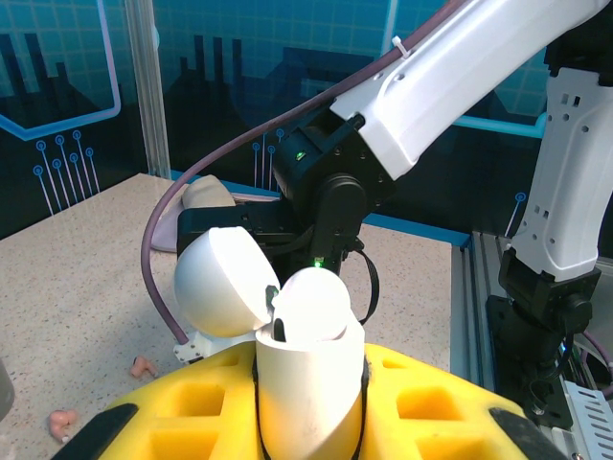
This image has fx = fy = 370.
Calculate the distance from the point at [391, 263] to the charging case at [311, 316]. Give it in cm. -> 56.6
How far does the camera sit from the charging case at [311, 316] (cm)? -> 7.4
Which one is closer to the lens, the point at [371, 327] or the point at [391, 263], in this image? -> point at [371, 327]
